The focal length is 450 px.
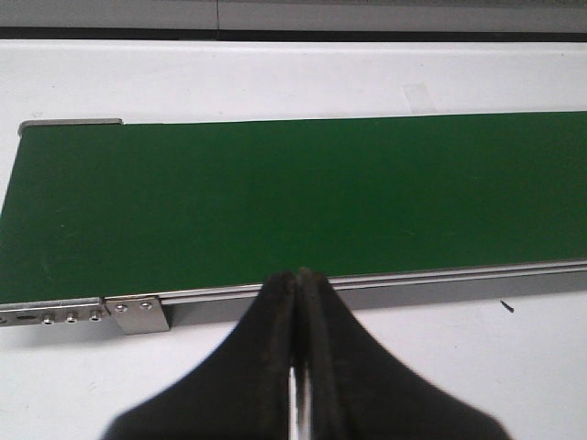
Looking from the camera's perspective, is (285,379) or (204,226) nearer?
(285,379)

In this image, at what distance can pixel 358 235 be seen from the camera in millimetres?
333

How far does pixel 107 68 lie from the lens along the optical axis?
1.633 feet

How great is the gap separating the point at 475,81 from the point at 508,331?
0.305 m

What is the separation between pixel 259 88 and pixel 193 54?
90 mm

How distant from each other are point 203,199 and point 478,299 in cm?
24.8

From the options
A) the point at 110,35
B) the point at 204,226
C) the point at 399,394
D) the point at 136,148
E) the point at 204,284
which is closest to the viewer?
the point at 399,394

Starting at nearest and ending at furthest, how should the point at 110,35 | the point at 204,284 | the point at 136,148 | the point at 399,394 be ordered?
the point at 399,394 < the point at 204,284 < the point at 136,148 < the point at 110,35

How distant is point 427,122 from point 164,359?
295 mm

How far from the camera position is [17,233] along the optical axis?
0.309 meters

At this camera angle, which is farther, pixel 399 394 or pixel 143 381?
pixel 143 381

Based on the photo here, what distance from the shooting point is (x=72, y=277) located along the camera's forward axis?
296 mm

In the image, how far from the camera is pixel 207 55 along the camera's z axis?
1.723 feet

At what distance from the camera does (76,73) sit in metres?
0.488

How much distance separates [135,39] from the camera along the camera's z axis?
527 mm

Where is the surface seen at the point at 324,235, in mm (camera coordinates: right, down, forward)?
(22, 26, 331)

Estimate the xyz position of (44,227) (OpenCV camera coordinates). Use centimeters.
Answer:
(-17.3, 2.0, 31.4)

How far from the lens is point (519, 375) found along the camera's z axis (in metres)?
0.357

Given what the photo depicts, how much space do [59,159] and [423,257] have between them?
28.3cm

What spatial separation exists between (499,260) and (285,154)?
18.1cm

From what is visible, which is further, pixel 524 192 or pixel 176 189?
pixel 524 192

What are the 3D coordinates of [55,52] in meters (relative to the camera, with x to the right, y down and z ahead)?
(-0.265, -0.163, 0.503)

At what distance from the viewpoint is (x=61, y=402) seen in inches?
12.49
